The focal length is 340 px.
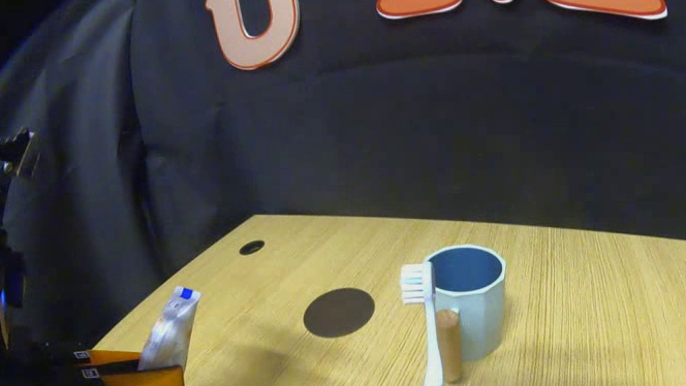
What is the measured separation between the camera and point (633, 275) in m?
0.30

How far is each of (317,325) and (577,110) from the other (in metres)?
0.46

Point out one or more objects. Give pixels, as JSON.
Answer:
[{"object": "toothbrush", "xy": [431, 352]}]

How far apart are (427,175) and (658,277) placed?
15.57 inches

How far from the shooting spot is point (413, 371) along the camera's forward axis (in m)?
0.28

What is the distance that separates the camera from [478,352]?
0.27 meters

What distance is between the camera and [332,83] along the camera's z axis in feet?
1.68

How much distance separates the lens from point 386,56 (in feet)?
1.43

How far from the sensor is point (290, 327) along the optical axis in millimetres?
398

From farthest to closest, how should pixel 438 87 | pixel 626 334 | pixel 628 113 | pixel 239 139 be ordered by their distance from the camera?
1. pixel 239 139
2. pixel 438 87
3. pixel 628 113
4. pixel 626 334

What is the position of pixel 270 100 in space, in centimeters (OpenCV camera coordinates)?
(-14.5, -20.4, 60.3)

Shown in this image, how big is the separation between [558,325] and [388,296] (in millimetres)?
219

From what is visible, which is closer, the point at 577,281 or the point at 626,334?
the point at 626,334

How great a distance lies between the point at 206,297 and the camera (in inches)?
20.72

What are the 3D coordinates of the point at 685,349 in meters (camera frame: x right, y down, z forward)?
(0.355, 0.163, 0.163)

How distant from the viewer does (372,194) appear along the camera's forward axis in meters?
0.60

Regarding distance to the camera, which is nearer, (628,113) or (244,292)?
(628,113)

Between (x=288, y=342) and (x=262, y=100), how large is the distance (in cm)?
48.5
